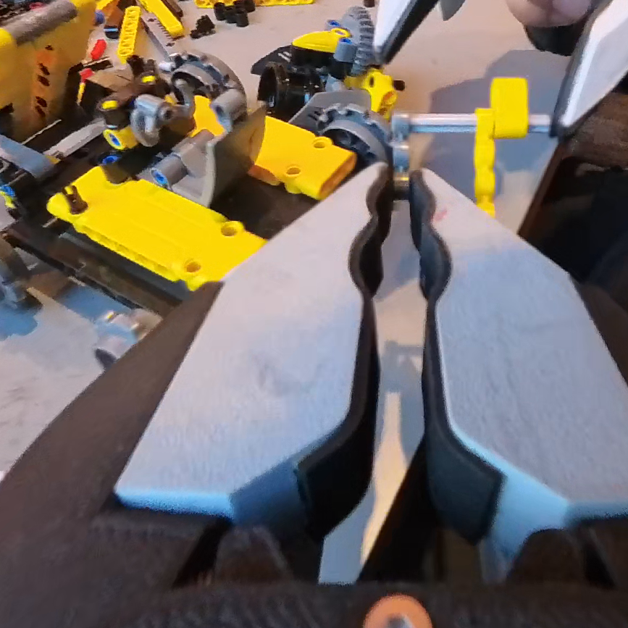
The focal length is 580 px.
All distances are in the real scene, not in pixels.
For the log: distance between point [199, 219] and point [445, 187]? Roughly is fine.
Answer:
9cm
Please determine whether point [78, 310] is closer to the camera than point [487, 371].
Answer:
nope
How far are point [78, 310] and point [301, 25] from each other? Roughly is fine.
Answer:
21cm
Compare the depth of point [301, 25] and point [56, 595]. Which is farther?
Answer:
point [301, 25]
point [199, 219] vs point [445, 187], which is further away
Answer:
point [199, 219]
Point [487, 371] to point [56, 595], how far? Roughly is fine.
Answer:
5cm
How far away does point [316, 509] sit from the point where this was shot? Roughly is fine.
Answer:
8cm
